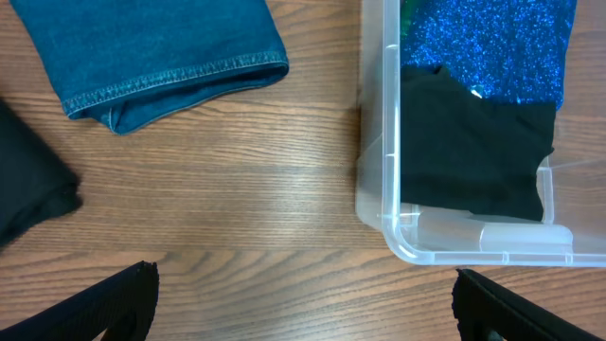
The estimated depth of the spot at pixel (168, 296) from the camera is 30.8 cm.
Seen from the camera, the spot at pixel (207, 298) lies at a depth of 31.3 cm.
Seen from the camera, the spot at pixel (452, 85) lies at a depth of 32.2 cm.
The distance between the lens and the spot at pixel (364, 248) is 33.9 cm.
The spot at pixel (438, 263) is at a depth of 20.8 cm.
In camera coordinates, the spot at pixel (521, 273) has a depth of 36.1 cm.
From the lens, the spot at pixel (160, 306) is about 30.6 cm away.
